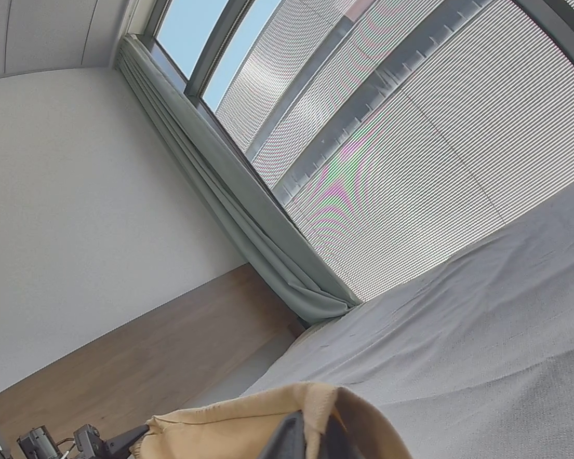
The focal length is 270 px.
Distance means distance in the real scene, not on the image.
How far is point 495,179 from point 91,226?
167.2 cm

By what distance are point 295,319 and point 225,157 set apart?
0.905 m

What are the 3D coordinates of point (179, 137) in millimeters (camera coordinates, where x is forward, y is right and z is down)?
(1502, -621, -538)

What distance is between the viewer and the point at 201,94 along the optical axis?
1.695 metres

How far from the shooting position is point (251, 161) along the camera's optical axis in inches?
57.44

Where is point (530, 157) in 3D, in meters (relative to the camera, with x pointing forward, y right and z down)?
(0.703, 0.815, -0.278)

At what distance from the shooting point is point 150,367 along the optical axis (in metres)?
0.868

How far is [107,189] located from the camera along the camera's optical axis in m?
1.271

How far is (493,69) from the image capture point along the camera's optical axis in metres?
0.721

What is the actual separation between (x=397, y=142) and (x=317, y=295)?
2.388 ft

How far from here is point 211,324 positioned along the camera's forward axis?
110.8cm

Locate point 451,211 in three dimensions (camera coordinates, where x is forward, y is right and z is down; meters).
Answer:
(0.904, 0.607, -0.084)

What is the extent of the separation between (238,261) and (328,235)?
0.517 metres

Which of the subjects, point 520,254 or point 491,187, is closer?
point 520,254

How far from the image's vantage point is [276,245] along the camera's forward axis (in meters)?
1.280

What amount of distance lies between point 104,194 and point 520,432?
5.314 ft

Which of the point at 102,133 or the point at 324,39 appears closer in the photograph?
the point at 324,39

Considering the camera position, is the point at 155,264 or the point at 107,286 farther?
the point at 155,264

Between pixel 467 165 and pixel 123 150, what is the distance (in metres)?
1.754

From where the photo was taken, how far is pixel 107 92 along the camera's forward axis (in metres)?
1.727

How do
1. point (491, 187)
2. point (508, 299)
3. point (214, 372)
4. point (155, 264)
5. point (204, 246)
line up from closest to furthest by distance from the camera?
point (508, 299)
point (491, 187)
point (214, 372)
point (155, 264)
point (204, 246)

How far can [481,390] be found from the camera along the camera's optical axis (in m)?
0.216

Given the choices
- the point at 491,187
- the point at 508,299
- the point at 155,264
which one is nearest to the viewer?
the point at 508,299
